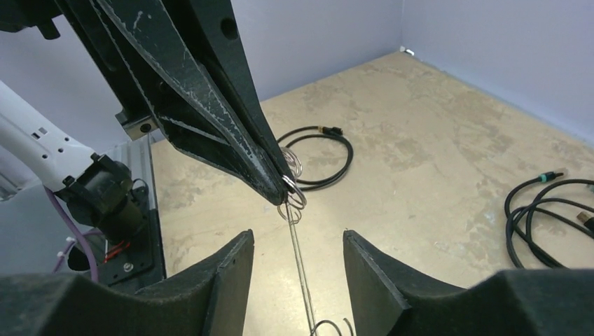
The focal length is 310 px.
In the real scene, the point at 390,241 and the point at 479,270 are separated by 0.116 m, point to point.
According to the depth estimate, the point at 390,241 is 0.438 m from the camera.
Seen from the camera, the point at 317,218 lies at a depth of 0.489 m.
